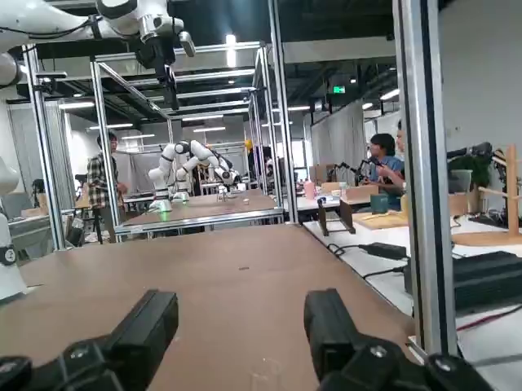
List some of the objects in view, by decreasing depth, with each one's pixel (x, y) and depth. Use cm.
1. green exit sign: [337, 89], 635.2 cm
2. cardboard box: [318, 173], 610.1 cm
3. cardboard box: [82, 203], 523.5 cm
4. cardboard box: [33, 213], 414.5 cm
5. cardboard box: [42, 197], 412.1 cm
6. cardboard box: [326, 187], 290.8 cm
7. pink bottle: [309, 186], 279.1 cm
8. cardboard box: [362, 192], 242.5 cm
9. green mug: [378, 202], 156.1 cm
10. wooden stand: [345, 209], 145.1 cm
11. cardboard box: [458, 204], 142.0 cm
12. black power adapter: [381, 249], 93.6 cm

